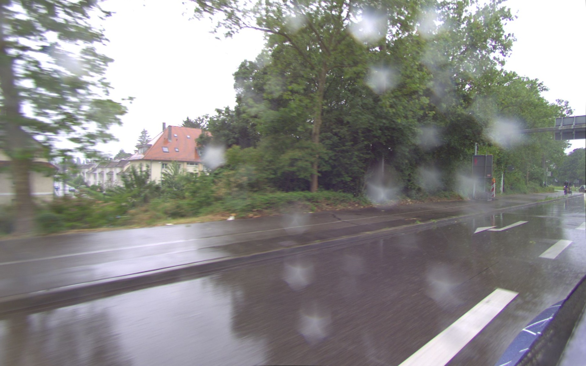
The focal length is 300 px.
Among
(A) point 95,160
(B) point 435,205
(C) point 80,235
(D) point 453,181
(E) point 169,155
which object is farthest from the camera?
(E) point 169,155

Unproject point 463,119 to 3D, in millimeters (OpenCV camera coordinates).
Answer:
(9567, -3186, 16617)

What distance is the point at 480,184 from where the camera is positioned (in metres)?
26.2

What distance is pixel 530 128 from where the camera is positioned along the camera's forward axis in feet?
93.9

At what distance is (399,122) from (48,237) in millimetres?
12716

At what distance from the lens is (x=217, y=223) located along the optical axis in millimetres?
8703

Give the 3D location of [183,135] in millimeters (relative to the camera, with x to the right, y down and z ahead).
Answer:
(-19710, -7898, 56799)

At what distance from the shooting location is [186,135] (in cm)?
5702

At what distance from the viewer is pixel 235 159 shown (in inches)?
451

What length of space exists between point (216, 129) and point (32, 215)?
1667 centimetres

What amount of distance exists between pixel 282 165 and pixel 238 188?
7.14ft

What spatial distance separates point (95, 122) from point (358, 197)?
10959 mm

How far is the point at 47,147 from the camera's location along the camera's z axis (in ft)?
24.7

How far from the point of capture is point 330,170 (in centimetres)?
1410

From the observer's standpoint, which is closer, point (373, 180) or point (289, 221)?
point (289, 221)

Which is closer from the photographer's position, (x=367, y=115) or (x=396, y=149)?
(x=367, y=115)

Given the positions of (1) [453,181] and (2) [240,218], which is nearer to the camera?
(2) [240,218]

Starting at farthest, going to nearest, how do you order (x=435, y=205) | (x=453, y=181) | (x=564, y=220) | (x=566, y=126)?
(x=566, y=126) → (x=453, y=181) → (x=435, y=205) → (x=564, y=220)

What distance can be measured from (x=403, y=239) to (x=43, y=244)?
15825 millimetres

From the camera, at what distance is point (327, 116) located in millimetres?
15162

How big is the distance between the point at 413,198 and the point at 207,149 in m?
14.4

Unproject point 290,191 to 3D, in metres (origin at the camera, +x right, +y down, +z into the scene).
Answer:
(0.04, 0.46, 12.64)

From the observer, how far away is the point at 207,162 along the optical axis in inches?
854
